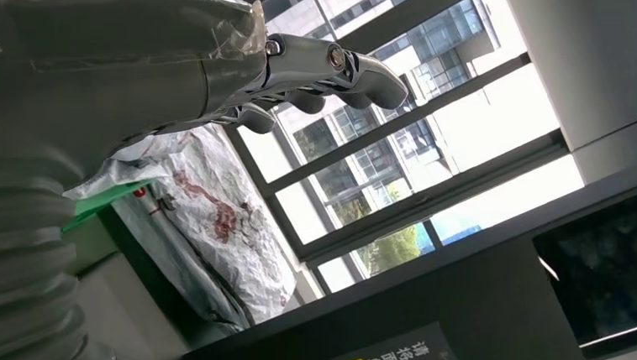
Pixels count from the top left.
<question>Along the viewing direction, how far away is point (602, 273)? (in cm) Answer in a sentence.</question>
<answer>It's roughly 33.6 centimeters from the lens.</answer>
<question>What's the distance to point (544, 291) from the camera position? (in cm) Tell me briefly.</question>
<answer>Looks like 34.3 centimeters.</answer>
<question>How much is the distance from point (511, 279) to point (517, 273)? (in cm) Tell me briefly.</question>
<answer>Approximately 0.8 centimeters.</answer>
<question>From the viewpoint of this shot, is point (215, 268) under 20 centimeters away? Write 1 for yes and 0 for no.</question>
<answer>0</answer>
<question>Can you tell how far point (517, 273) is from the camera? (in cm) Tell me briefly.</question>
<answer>Looks like 34.3 centimeters.</answer>
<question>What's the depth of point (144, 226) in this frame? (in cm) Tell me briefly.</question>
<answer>Estimated at 49.9 centimeters.</answer>
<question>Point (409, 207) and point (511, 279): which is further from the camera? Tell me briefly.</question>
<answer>Farther: point (409, 207)</answer>
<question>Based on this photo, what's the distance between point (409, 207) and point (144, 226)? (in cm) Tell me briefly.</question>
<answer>Roughly 288.9 centimeters in a straight line.</answer>
